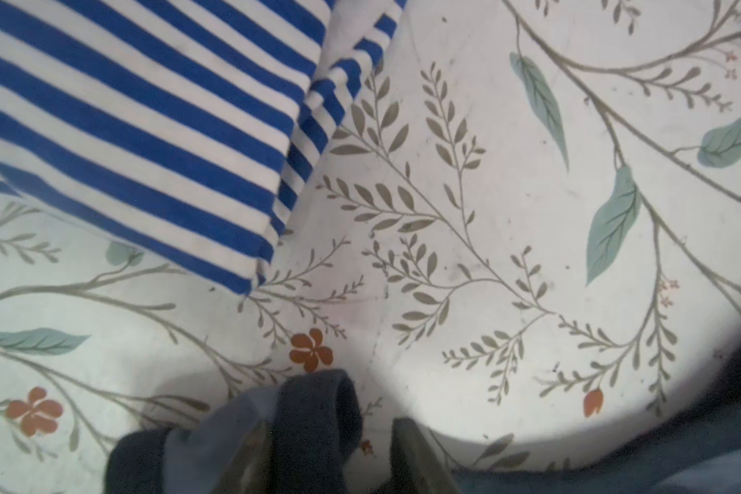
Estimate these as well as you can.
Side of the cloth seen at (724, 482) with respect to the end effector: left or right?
Right for the cloth seen at (724, 482).
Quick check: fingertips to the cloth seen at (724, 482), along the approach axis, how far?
1.2cm in the pointing direction.
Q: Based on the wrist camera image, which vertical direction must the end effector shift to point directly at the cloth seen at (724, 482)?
Go down to aim at the cloth seen at (724, 482).
